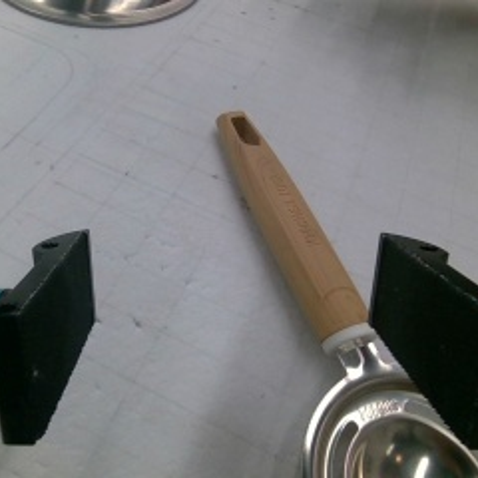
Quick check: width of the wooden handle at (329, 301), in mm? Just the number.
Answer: 21
